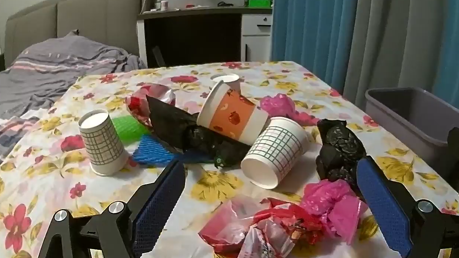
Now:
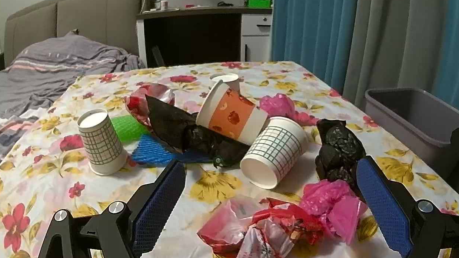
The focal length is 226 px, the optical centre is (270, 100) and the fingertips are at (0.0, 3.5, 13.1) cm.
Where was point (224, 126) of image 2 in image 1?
[225, 127]
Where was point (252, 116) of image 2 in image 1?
[253, 116]
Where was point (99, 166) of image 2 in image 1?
[100, 166]
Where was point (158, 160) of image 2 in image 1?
[159, 160]
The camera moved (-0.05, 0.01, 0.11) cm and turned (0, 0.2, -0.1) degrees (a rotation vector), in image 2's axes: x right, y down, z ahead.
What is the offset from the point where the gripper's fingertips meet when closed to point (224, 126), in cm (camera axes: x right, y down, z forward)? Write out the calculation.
Match in image 1: (225, 127)
Lens distortion: small
Corrected for the turn = (225, 127) rotated by (0, -0.2, 0.1) degrees = (224, 127)
Parallax in y = 127 - 126 = 1 px, too small to triangulate
Depth: about 28.7 cm
Right of the camera: about -6.0 cm
Down from the camera: about 3.4 cm
From the fingertips = (right, down, depth) - fingertips = (-6.0, 3.4, 28.7) - (0.0, 3.5, 13.1) = (-6.0, -0.1, 15.6) cm
Is that point where the fingertips would close? no
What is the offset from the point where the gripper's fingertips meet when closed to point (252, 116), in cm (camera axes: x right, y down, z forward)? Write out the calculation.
Match in image 1: (253, 116)
Lens distortion: small
Corrected for the turn = (253, 116) rotated by (0, -0.2, 0.1) degrees = (252, 116)
Parallax in x = 252 - 252 = 0 px, too small to triangulate
Depth: about 29.2 cm
Right of the camera = (x - centre x) * depth / focal length = (252 - 270) * 29.2 / 226 = -2.3 cm
Down from the camera = (y - centre y) * depth / focal length = (116 - 100) * 29.2 / 226 = 2.1 cm
From the fingertips = (right, down, depth) - fingertips = (-2.3, 2.1, 29.2) - (0.0, 3.5, 13.1) = (-2.3, -1.4, 16.1) cm
Is that point where the fingertips would close? no
